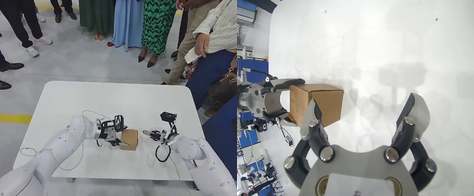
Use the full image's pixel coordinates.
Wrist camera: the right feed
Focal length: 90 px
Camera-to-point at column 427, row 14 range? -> approximately 0.124 m
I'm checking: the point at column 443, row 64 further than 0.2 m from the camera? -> no
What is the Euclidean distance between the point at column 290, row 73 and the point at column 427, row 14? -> approximately 0.443 m
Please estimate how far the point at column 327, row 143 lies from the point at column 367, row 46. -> approximately 0.172 m
